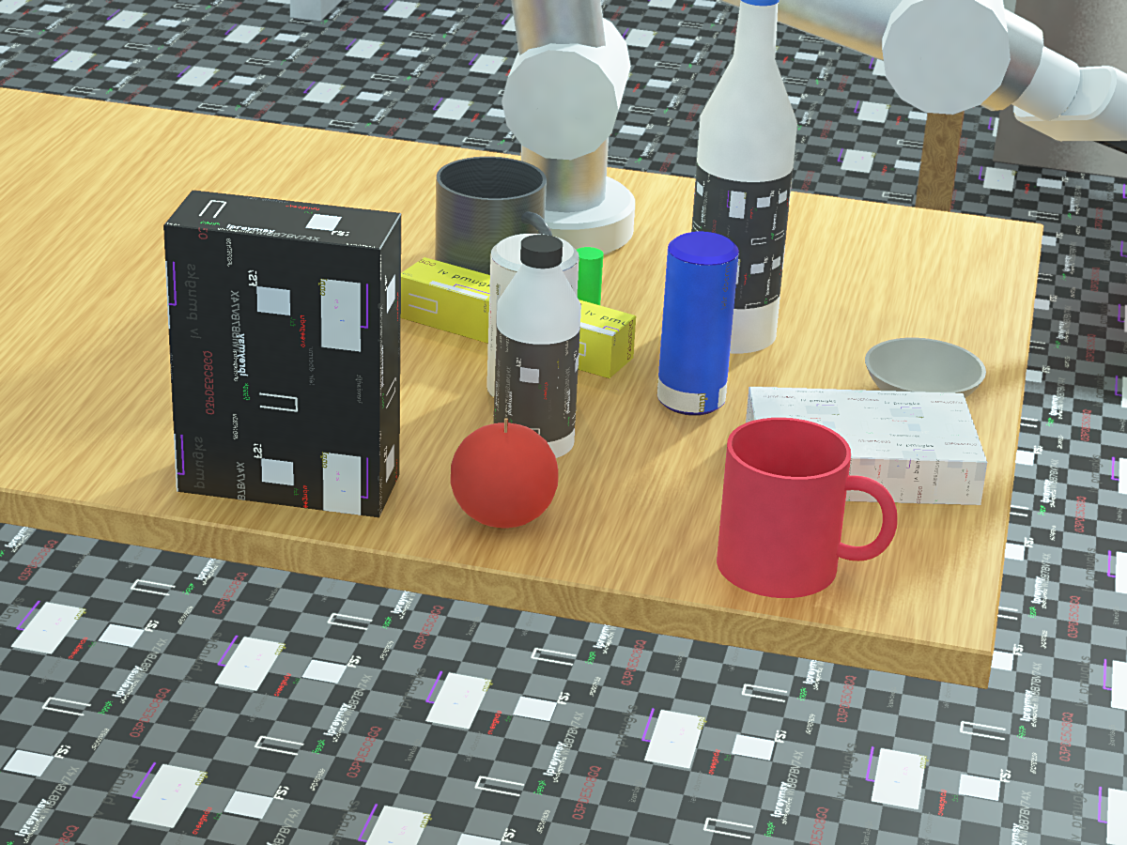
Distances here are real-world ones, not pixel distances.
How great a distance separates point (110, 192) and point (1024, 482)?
1426 mm

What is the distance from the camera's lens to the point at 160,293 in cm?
185.5

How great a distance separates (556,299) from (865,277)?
443 millimetres

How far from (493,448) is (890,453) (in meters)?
0.29

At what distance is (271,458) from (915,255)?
0.69 m

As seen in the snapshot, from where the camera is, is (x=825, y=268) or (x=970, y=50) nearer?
(x=970, y=50)

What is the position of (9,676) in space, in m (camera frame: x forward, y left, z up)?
(2.503, 0.621, -0.285)

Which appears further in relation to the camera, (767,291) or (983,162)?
(983,162)

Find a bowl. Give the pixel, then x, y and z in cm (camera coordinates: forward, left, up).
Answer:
[924,366], at (177.7, -28.7, 4.4)

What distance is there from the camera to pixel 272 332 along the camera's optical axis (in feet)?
4.94

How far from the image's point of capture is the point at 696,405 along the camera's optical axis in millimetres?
1702

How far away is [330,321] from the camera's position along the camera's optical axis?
149.3cm

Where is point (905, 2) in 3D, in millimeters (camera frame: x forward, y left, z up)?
(1746, -268, 329)

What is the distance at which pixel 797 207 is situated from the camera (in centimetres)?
206.5

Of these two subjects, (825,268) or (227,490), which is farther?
(825,268)

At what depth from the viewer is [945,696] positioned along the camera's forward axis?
2547 mm

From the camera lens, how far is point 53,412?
5.488ft

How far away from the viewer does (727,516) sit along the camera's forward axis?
1.50 metres
